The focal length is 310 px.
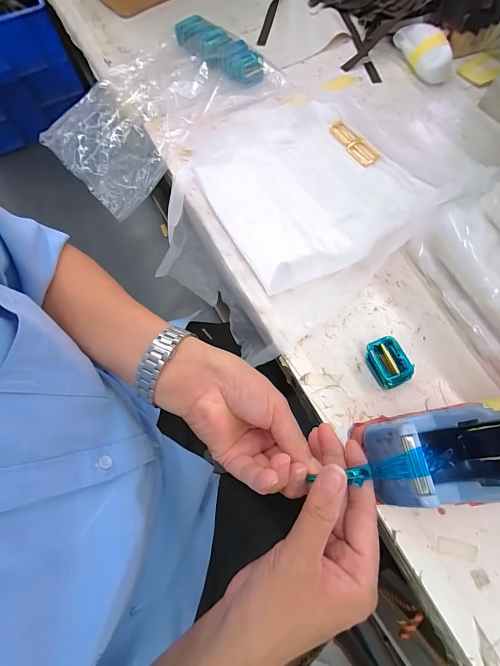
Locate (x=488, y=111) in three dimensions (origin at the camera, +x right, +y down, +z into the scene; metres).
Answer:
(0.367, -0.341, 0.474)

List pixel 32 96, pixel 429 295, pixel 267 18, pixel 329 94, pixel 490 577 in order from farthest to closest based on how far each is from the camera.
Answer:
pixel 32 96, pixel 267 18, pixel 329 94, pixel 429 295, pixel 490 577

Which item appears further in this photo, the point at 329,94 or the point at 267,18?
the point at 267,18

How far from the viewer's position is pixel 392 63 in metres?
0.521

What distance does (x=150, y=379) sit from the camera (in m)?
0.249

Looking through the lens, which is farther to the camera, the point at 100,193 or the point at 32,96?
the point at 32,96

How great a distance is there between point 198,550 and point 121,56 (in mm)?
786

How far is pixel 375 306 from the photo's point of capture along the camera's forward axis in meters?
0.364

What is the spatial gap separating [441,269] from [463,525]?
0.260 metres

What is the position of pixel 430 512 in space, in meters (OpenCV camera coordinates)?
(0.168, 0.167, 0.286)

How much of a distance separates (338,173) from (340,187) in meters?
0.029

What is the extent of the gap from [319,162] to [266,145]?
0.080 m

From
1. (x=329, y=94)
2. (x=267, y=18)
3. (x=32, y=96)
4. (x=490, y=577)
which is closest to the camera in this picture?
(x=490, y=577)

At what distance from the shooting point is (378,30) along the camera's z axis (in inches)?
20.57

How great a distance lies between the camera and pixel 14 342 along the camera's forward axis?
0.185 m

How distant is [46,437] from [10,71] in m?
1.726

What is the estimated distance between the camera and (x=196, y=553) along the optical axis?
35.7 centimetres

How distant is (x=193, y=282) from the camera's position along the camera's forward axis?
0.506m

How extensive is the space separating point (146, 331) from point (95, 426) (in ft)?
0.284

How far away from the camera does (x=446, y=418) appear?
0.260 meters

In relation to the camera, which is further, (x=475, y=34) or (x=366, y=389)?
(x=475, y=34)

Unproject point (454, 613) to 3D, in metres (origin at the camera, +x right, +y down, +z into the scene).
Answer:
(0.173, 0.237, 0.260)

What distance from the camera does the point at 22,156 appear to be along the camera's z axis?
167.8 cm
